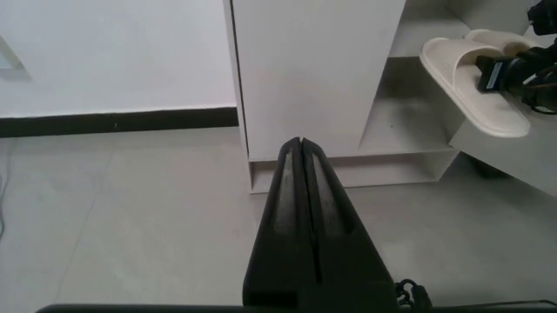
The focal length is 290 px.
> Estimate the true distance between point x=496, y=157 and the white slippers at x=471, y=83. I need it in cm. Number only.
19.9
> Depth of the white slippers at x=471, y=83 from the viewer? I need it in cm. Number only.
32.7
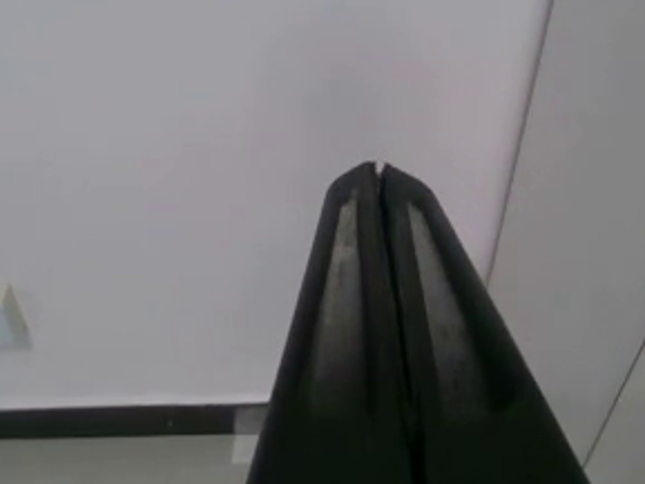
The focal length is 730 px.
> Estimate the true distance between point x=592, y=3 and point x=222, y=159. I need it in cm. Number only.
29.3
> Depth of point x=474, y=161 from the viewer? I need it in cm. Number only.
59.1
